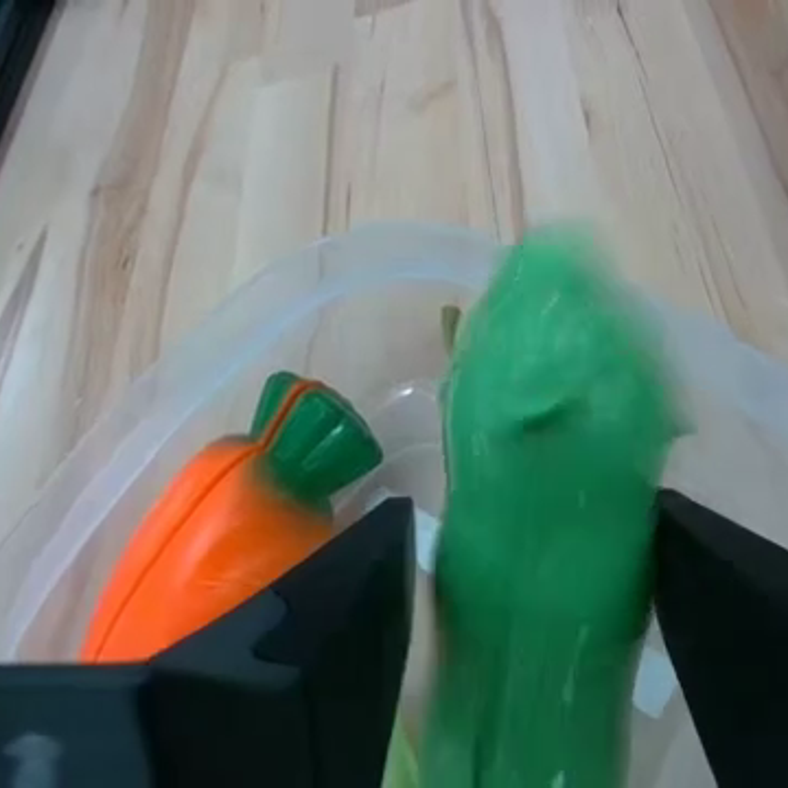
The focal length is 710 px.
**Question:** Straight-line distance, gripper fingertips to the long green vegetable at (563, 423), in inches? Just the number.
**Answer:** 1.4

